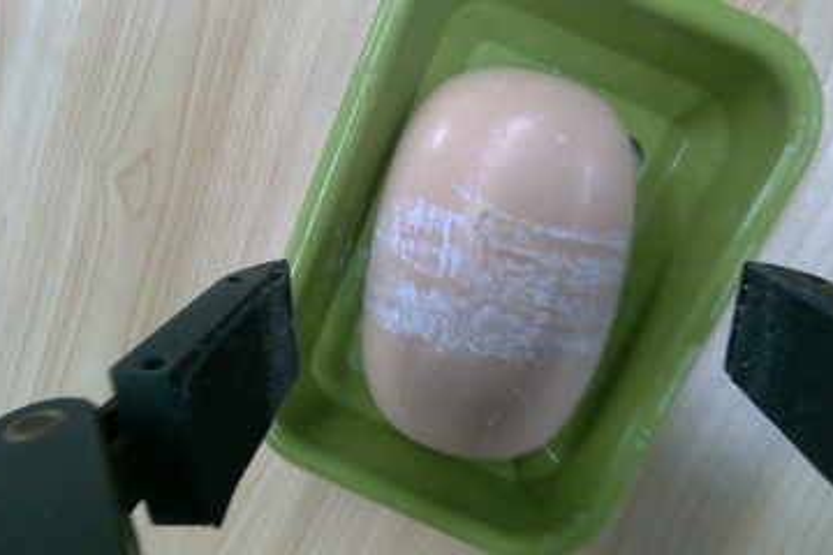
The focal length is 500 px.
**What's your best estimate of how long the peach-coloured soap bar is? Use cm.**
The longest side of the peach-coloured soap bar is approximately 8.7 cm.

**How far is the green soap dish near (769, 105) away from the peach-coloured soap bar near (503, 267)? Use cm.**
The distance of the green soap dish from the peach-coloured soap bar is about 6.4 cm.

**To grasp the peach-coloured soap bar, what opening width is needed? Use cm.**
The physical width of the peach-coloured soap bar comes out to 5.4 cm.

